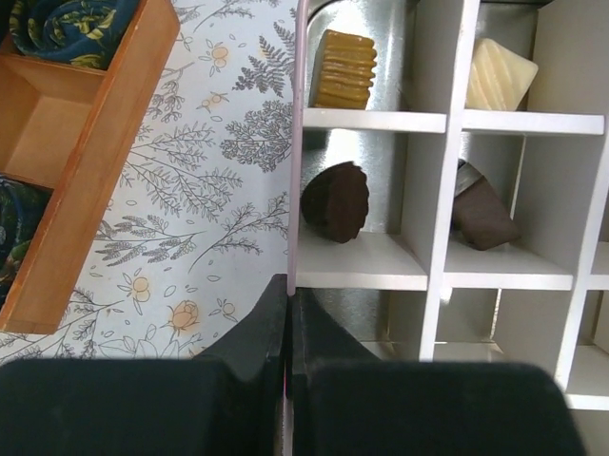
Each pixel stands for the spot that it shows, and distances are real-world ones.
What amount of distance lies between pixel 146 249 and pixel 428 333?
0.702 feet

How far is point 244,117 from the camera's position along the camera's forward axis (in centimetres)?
31.2

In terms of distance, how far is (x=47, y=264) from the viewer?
0.246m

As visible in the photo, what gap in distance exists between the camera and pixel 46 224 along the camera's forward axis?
24.0cm

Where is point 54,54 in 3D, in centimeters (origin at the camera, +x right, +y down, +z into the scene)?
(-16.7, -11.6, 26.9)

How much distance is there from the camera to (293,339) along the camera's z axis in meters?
0.090

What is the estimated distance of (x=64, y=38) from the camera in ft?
0.938

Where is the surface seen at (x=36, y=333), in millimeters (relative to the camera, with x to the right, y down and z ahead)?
(-180, 71, 269)

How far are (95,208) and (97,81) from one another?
88 mm

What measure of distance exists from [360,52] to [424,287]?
0.082 meters

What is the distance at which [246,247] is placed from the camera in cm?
28.1

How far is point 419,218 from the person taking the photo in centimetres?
14.6

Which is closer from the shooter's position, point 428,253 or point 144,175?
point 428,253

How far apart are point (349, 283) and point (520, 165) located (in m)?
0.089

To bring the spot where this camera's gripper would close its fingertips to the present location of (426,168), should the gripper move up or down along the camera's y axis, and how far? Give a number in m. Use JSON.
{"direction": "up", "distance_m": 0.041}

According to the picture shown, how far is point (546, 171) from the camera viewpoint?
14.8 centimetres

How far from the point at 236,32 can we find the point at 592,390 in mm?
331

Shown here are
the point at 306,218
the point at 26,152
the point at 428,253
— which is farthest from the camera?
the point at 26,152

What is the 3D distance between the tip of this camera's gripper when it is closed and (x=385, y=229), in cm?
4.8

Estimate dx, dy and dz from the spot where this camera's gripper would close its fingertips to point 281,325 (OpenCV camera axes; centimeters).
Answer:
(-0.1, 0.2, -5.4)

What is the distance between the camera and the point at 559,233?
0.457ft

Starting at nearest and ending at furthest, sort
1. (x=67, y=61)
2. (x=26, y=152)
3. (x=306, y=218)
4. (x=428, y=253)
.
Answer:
(x=428, y=253), (x=306, y=218), (x=67, y=61), (x=26, y=152)

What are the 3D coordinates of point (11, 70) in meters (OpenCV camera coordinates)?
(-0.211, -0.114, 0.289)

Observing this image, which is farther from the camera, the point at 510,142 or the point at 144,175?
the point at 144,175

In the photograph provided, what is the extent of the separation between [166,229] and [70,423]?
10.66 inches

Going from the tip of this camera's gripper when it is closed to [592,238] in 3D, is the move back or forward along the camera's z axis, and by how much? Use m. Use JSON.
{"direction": "back", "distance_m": 0.020}

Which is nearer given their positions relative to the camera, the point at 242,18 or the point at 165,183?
the point at 165,183
